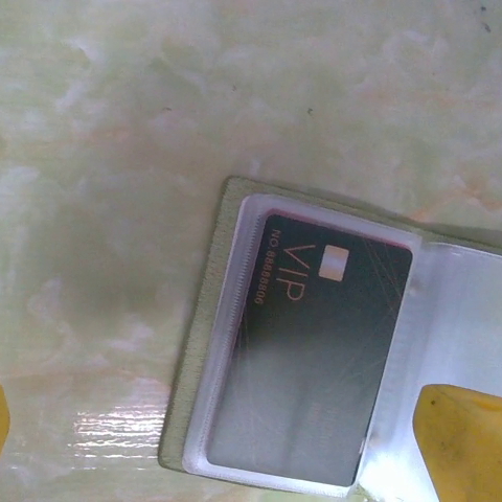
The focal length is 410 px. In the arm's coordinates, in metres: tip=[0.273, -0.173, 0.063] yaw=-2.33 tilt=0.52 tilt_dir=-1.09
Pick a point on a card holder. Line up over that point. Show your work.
Card holder: pixel (200, 346)
Where the gripper would land: (185, 331)
Offset right in the picture ~ 0.006 m
Offset up in the picture ~ -0.005 m
Picture right, in the arm's axes = (cos(yaw), sin(yaw)) = (cos(-2.33), sin(-2.33)) = (-0.688, -0.725)
Picture up, in the arm's axes = (-sin(yaw), cos(yaw)) = (0.725, -0.688)
Move = offset right * picture right + offset up * picture up = 0.006 * (-0.688, -0.725) + (-0.005) * (0.725, -0.688) = (-0.008, -0.001) m
New position = tip + move = (0.273, -0.173) + (-0.008, -0.001) = (0.265, -0.174) m
Length of the move = sqrt((-0.008)**2 + (-0.001)**2) = 0.008 m
Lined up before moving (within 0.02 m)? 0.008 < 0.02, so yes
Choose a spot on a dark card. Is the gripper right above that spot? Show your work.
Dark card: pixel (320, 357)
Where the gripper would land: (185, 331)
Offset right in the picture ~ 0.045 m
Offset up in the picture ~ -0.007 m
Picture right, in the arm's axes = (cos(yaw), sin(yaw)) = (cos(-2.33), sin(-2.33)) = (-0.688, -0.725)
Picture up, in the arm's axes = (-sin(yaw), cos(yaw)) = (0.725, -0.688)
Move = offset right * picture right + offset up * picture up = 0.045 * (-0.688, -0.725) + (-0.007) * (0.725, -0.688) = (-0.036, -0.028) m
New position = tip + move = (0.273, -0.173) + (-0.036, -0.028) = (0.237, -0.201) m
Length of the move = sqrt((-0.036)**2 + (-0.028)**2) = 0.046 m
Lined up (within 0.02 m)? 0.046 >= 0.02, so no
